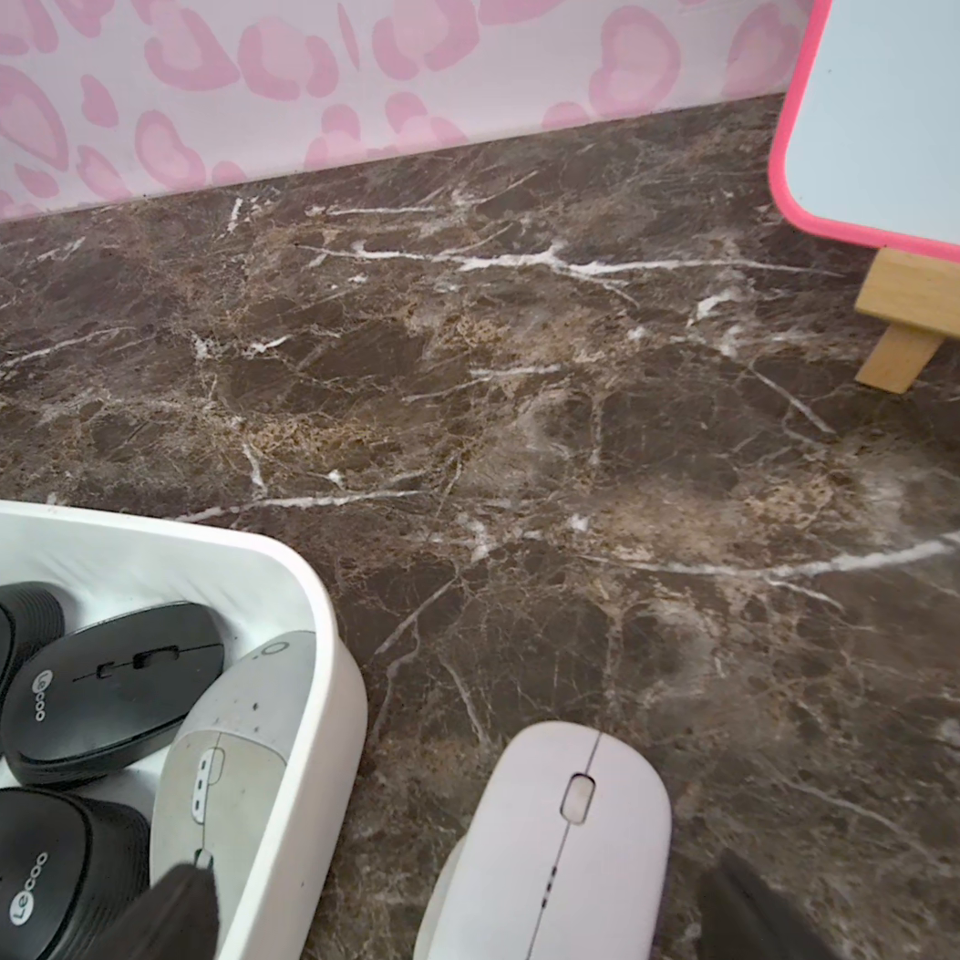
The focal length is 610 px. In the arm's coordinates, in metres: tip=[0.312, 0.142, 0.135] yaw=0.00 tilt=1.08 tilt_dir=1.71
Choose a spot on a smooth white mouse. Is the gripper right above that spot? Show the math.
Smooth white mouse: pixel (535, 940)
Spot straight below the gripper: (532, 942)
Gap right in the image ~ 0.001 m
Gap up in the image ~ 0.001 m
Image right, in the arm's axes = (cos(yaw), sin(yaw)) = (cos(0.00), sin(0.00)) = (1.000, 0.000)
Image up, in the arm's axes = (-sin(yaw), cos(yaw)) = (0.000, 1.000)
Move = gap right * image right + gap up * image up = 0.001 * (1.000, 0.000) + 0.001 * (0.000, 1.000) = (0.001, 0.001) m
Target = tip + move = (0.312, 0.142) + (0.001, 0.001) = (0.313, 0.143) m
Length of the move = sqrt(0.001**2 + 0.001**2) = 0.001 m
Lined up (within 0.02 m)? 0.001 < 0.02, so yes
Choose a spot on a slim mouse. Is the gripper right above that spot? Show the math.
Slim mouse: pixel (225, 761)
Spot straight below the gripper: (532, 942)
Gap right in the image ~ -0.096 m
Gap up in the image ~ 0.048 m
Image right, in the arm's axes = (cos(yaw), sin(yaw)) = (cos(0.00), sin(0.00)) = (1.000, 0.000)
Image up, in the arm's axes = (-sin(yaw), cos(yaw)) = (0.000, 1.000)
Move = gap right * image right + gap up * image up = -0.096 * (1.000, 0.000) + 0.048 * (0.000, 1.000) = (-0.096, 0.048) m
Target = tip + move = (0.312, 0.142) + (-0.096, 0.048) = (0.216, 0.190) m
Length of the move = sqrt((-0.096)**2 + 0.048**2) = 0.107 m
Lined up (within 0.02 m)? 0.107 >= 0.02, so no
